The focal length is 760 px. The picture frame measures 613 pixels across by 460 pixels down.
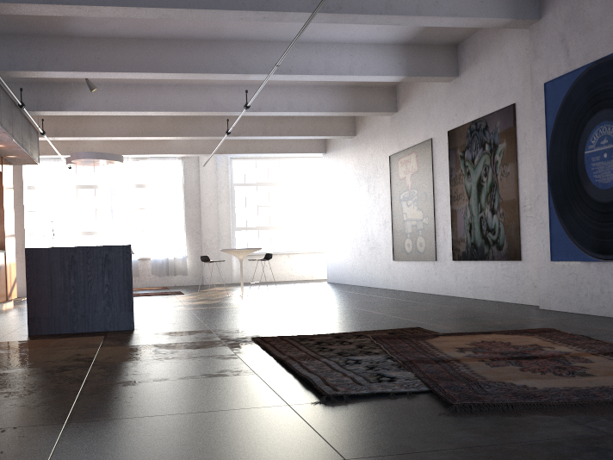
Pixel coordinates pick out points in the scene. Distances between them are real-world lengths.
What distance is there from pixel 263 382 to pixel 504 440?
6.40ft

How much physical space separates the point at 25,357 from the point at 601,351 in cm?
451

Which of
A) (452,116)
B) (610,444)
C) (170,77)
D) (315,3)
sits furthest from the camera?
(452,116)

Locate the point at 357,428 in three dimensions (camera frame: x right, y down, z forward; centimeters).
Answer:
(23, 87, 333)

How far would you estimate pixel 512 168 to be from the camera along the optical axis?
10.4 meters

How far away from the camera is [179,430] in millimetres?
3422

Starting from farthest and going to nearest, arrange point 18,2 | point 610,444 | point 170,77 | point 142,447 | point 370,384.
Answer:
point 170,77, point 18,2, point 370,384, point 142,447, point 610,444

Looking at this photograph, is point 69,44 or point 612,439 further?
point 69,44

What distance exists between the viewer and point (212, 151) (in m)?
19.9

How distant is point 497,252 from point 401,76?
3.13 m

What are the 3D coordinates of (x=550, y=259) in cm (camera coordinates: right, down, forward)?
(289, 35, 903)

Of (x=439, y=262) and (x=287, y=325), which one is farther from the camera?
(x=439, y=262)

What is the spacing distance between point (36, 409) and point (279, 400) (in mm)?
1296

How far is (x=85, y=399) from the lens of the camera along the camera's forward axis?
14.1ft

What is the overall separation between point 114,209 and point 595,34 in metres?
16.3

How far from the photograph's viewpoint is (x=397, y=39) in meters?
11.6

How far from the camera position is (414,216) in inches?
555

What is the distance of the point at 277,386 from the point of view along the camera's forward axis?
4.48 m

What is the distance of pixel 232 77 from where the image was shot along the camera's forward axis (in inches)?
452

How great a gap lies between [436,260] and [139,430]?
10.1 meters

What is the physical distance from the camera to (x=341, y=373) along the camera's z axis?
187 inches

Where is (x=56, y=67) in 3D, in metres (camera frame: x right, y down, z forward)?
(-3.51, -2.27, 10.76)

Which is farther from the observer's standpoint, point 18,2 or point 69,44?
point 69,44
